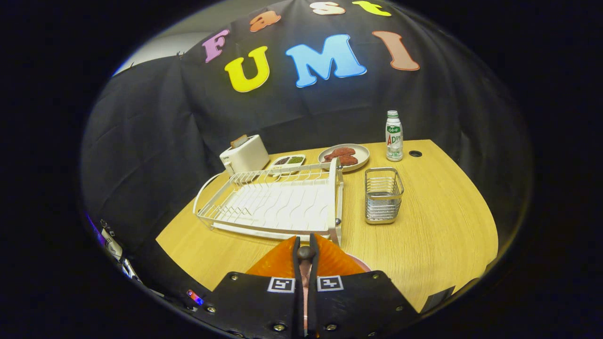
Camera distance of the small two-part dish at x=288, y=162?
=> I'd estimate 26.5 in.
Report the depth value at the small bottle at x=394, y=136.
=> Roughly 17.0 in from the viewpoint.
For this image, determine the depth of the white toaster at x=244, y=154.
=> Close to 22.7 in.
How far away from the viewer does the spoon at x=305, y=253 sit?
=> Estimated at 4.0 in.
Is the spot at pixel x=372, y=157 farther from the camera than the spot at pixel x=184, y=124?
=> Nope
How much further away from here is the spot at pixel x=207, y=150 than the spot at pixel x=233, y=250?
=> Looks like 25.0 in.
